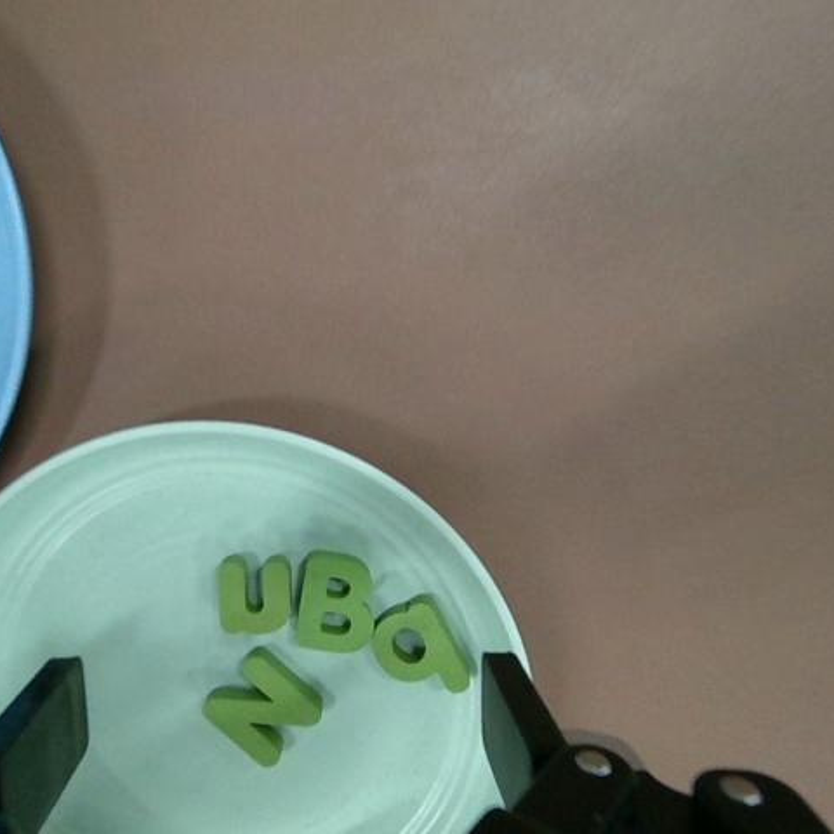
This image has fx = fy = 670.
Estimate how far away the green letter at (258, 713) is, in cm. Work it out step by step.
True size ≈ 3.1 cm
Edge pixels: (232, 740), (295, 675)
Size in pixels = √((295 − 232)² + (740 − 675)²) = 91 px
Depth = focal length × true size / size in pixels = 670 × 3.1 / 91 = 22.8 cm
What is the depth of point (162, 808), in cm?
23.6
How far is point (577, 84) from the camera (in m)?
0.203
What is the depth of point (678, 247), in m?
0.207
